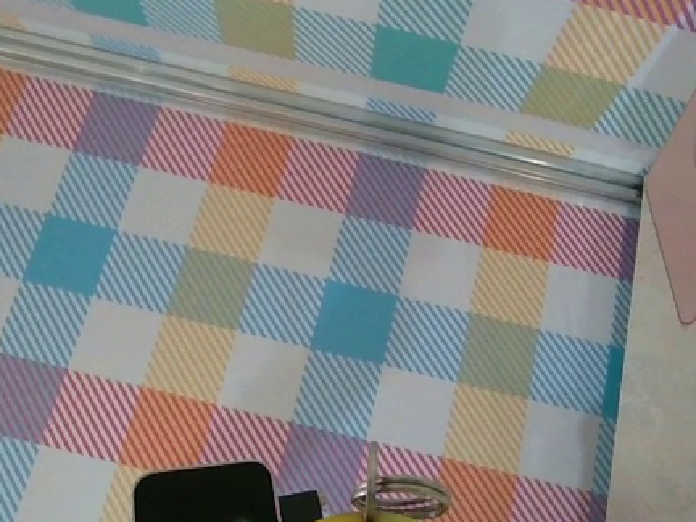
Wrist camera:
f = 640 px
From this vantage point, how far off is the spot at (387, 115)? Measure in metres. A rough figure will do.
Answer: 0.81
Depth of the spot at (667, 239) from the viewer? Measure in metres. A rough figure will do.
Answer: 0.45
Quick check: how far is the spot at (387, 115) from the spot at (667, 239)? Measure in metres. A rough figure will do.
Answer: 0.44
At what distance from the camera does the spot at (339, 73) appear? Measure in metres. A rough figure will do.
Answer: 0.76
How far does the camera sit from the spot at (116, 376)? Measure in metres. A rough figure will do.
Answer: 0.72
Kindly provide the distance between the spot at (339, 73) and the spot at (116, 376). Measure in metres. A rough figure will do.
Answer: 0.43
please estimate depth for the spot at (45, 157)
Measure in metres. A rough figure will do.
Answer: 0.81
